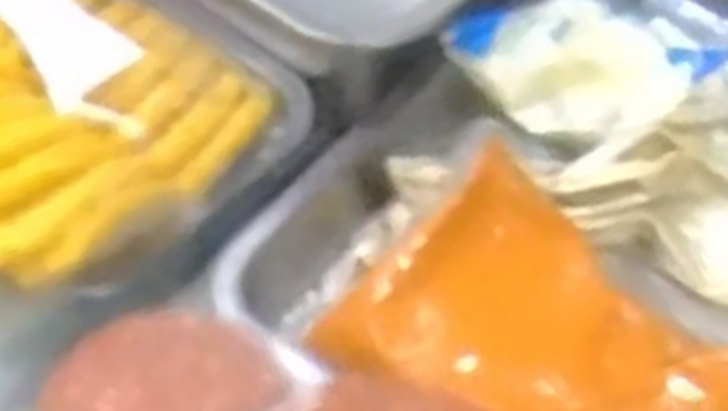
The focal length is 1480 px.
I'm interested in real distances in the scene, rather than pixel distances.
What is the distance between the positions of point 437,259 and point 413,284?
16 mm

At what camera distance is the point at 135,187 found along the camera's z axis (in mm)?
677

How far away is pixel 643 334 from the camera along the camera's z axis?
66.7cm

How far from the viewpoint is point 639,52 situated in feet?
2.431

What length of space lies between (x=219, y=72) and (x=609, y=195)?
8.13 inches

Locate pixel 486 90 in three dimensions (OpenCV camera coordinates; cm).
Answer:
(6.1, -5.7, 74.0)

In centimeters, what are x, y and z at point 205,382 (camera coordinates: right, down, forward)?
(-6.6, 7.3, 61.1)

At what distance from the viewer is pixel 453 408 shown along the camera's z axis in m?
0.540

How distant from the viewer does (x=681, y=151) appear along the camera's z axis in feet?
2.291

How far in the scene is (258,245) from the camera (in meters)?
0.699

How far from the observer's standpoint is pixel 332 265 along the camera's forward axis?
719 millimetres

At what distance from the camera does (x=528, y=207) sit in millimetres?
678

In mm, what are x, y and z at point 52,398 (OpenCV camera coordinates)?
(-131, 81, 617)

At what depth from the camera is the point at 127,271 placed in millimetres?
711
